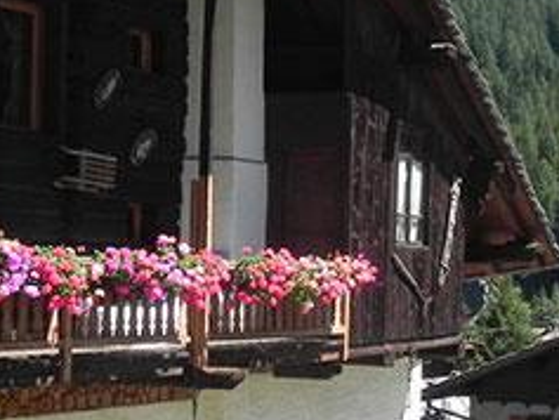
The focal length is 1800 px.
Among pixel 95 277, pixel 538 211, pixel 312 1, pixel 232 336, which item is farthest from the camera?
pixel 538 211

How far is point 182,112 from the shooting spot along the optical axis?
15456mm

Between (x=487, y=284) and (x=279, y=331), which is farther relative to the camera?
(x=487, y=284)

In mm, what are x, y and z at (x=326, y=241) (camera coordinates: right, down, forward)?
(427, 288, 16353)

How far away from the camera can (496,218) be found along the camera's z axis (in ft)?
73.8

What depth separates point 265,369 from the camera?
14.5m

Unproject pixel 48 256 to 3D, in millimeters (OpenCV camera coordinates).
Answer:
(-1390, 276, 11116)

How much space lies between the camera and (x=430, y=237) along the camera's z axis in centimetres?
1894

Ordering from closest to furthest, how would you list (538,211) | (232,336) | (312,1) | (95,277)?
(95,277), (232,336), (312,1), (538,211)

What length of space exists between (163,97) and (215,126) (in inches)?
37.3

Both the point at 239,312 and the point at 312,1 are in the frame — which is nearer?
the point at 239,312

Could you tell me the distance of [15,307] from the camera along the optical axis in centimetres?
1145

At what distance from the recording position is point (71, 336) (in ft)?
38.6

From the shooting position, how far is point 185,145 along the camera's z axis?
1557cm

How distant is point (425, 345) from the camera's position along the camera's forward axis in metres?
18.5

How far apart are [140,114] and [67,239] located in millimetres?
1458

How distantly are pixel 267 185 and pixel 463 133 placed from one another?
12.3 ft

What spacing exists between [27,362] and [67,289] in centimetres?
59

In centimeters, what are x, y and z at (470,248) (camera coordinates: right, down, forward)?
(245, 50, 2304)

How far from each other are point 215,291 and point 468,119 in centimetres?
722

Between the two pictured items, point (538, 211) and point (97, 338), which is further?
point (538, 211)

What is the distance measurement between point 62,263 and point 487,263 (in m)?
12.5

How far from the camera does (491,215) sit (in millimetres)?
22484
